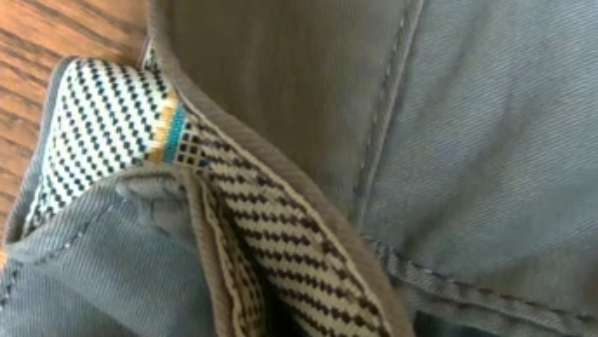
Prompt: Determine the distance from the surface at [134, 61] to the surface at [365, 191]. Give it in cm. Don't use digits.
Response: Five centimetres.

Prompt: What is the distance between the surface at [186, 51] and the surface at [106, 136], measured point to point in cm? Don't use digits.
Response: Two centimetres.

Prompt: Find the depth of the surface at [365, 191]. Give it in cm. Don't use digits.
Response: Eleven centimetres.

